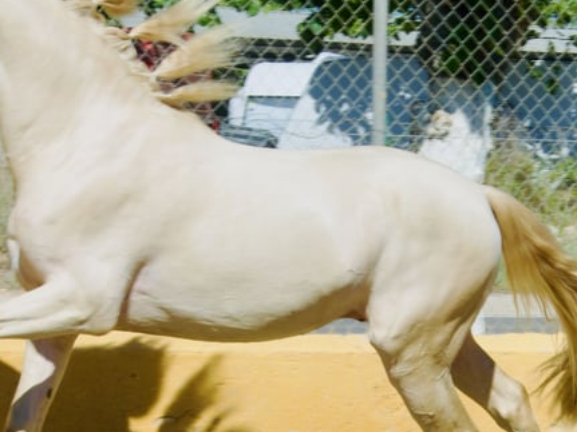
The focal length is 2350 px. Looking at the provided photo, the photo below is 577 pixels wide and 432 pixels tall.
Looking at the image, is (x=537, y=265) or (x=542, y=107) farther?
(x=542, y=107)

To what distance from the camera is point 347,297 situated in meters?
8.78

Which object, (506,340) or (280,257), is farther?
(506,340)

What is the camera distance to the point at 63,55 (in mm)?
8768

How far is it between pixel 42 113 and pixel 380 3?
2354 millimetres

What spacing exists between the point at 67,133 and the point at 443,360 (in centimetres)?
168

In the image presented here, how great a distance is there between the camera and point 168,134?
28.7ft

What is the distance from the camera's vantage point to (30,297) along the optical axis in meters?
8.22

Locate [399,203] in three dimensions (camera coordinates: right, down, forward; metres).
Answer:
(0.41, -0.04, 8.82)

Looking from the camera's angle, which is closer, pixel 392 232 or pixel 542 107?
pixel 392 232

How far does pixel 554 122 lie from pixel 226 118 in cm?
178

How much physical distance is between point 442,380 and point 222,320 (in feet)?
3.12

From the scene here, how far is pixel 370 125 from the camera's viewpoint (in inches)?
430

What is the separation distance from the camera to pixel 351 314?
29.8ft

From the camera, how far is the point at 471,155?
1134 cm

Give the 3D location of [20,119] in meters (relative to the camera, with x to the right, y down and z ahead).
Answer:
(-0.99, -0.36, 8.69)

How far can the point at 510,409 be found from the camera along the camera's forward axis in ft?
31.2

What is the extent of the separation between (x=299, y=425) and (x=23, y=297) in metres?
2.48

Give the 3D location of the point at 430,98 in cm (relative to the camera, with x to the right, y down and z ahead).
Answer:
(67, -56, 1122)

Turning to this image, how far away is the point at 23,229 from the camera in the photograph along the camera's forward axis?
842 centimetres

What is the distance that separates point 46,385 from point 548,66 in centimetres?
384
